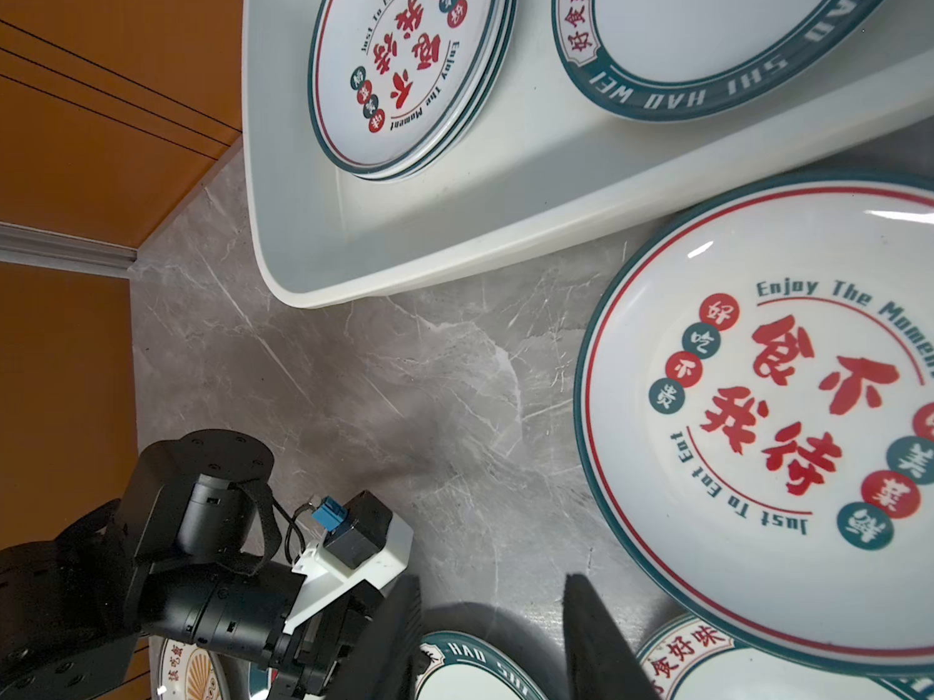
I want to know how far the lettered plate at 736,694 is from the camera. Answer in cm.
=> ~21.6 cm
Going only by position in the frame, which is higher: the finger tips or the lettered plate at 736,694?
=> The finger tips
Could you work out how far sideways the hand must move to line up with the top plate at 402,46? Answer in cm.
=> Left 6.5 cm
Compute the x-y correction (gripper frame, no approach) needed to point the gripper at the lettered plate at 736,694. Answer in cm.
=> Right 12.8 cm, then down 15.5 cm
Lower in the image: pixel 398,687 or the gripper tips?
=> Pixel 398,687
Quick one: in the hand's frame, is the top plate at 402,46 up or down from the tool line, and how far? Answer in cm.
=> Up 14.2 cm
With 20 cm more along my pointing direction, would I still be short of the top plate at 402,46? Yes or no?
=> Yes
